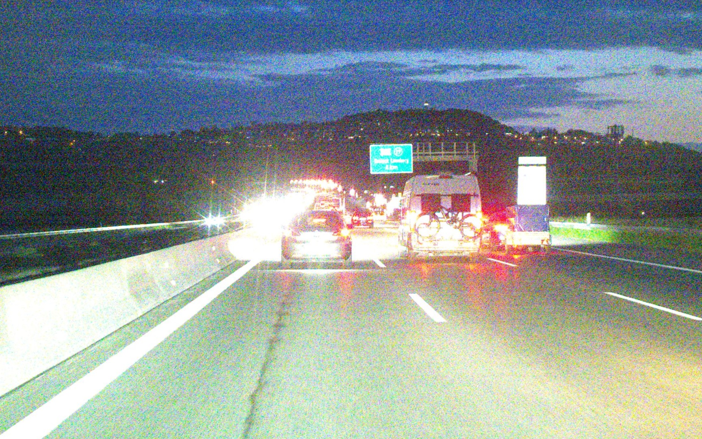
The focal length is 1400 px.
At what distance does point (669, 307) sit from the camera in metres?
20.8

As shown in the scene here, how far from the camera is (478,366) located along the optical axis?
13423 mm

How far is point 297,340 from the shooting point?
623 inches

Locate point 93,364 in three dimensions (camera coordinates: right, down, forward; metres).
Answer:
(-2.50, 1.40, 13.54)

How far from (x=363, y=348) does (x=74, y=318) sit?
309 cm

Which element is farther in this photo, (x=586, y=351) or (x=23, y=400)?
(x=586, y=351)

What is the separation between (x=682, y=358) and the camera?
551 inches

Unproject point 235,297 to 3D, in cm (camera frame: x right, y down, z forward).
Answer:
(-193, 130, 2323)

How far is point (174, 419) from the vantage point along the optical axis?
9.99 meters

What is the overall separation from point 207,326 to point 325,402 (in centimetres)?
688

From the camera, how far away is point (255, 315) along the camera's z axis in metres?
19.3

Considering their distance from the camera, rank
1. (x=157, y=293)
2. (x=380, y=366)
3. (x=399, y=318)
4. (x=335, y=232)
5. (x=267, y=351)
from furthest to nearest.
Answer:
(x=335, y=232) > (x=157, y=293) > (x=399, y=318) > (x=267, y=351) > (x=380, y=366)

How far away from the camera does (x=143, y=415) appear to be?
10.1 meters

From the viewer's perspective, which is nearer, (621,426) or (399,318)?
(621,426)

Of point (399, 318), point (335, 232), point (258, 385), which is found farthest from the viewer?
point (335, 232)

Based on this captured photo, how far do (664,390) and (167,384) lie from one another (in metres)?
4.23

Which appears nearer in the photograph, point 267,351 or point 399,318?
point 267,351

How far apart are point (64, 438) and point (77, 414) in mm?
1066

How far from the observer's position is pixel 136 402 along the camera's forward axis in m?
10.9

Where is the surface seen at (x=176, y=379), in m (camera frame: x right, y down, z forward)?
(-1.54, 1.40, 12.28)

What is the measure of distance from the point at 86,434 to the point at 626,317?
37.1 ft

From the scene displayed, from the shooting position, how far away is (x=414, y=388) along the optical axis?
11762 millimetres

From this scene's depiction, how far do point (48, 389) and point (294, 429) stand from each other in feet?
9.86
